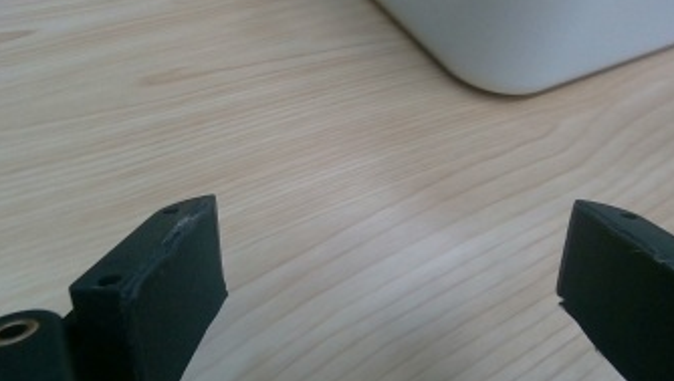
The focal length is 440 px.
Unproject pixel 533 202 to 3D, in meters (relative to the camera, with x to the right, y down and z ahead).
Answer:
(0.073, 0.005, 0.159)

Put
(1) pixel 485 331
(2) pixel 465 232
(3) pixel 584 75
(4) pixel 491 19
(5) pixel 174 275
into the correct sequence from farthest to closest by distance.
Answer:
1. (3) pixel 584 75
2. (4) pixel 491 19
3. (2) pixel 465 232
4. (1) pixel 485 331
5. (5) pixel 174 275

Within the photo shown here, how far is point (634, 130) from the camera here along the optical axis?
187 mm

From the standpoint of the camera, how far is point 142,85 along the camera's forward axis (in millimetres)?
186

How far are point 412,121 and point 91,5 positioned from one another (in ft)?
0.546

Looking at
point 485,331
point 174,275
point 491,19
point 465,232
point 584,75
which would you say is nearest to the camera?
point 174,275

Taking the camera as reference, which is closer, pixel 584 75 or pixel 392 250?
pixel 392 250

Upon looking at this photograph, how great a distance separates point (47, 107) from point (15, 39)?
0.168 ft

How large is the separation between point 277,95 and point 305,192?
0.173ft

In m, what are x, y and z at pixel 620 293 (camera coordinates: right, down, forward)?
(0.053, 0.019, 0.079)

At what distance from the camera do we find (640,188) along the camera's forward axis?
16.7 centimetres

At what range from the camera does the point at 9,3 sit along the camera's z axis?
0.709 feet

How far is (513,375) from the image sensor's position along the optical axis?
0.395 ft

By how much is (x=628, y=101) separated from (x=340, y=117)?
0.135 metres

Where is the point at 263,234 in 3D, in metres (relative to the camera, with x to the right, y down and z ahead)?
(-0.024, 0.015, 0.145)

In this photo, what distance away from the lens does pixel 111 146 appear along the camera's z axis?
0.538 feet

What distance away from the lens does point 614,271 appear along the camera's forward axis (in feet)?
0.263

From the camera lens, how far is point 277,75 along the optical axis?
195 mm

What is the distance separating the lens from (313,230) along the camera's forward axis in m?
0.147

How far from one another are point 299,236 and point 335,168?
0.107 ft

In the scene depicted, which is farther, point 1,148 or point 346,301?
point 1,148

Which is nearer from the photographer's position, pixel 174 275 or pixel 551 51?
pixel 174 275

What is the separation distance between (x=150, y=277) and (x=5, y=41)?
0.622 ft
